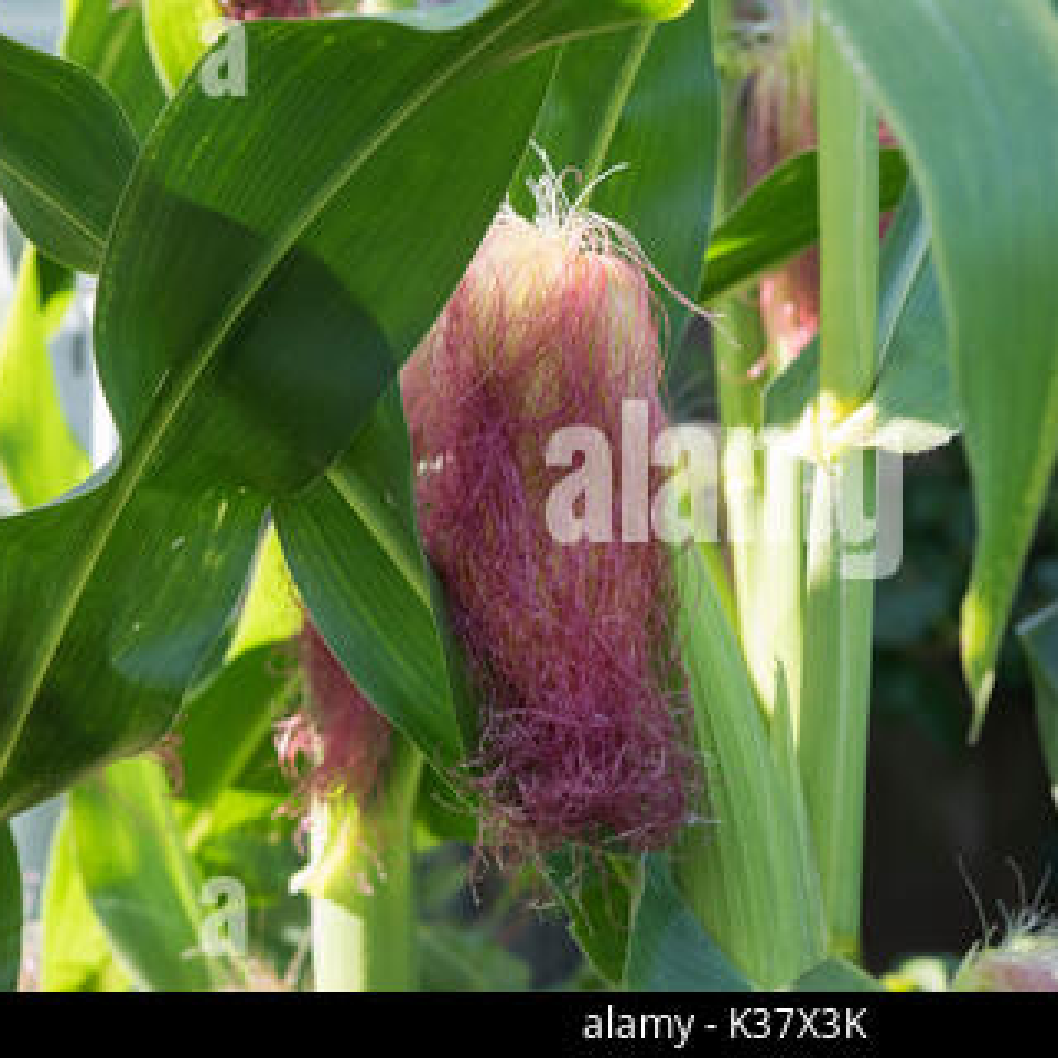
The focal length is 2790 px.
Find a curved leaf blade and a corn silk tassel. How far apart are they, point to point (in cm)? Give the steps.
Curved leaf blade: at (381, 590), depth: about 59.3 cm
Corn silk tassel: at (510, 547), depth: about 57.4 cm
Gap in the image plane: about 3.0 cm
Depth gap = 59.3 - 57.4 = 1.9 cm
Straight-line distance = sqrt(gap in the image plane^2 + depth gap^2) = sqrt(3.0^2 + 1.9^2) = 3.6 cm
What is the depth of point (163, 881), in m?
0.720
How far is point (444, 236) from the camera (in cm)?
54.7
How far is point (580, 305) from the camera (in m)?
0.569
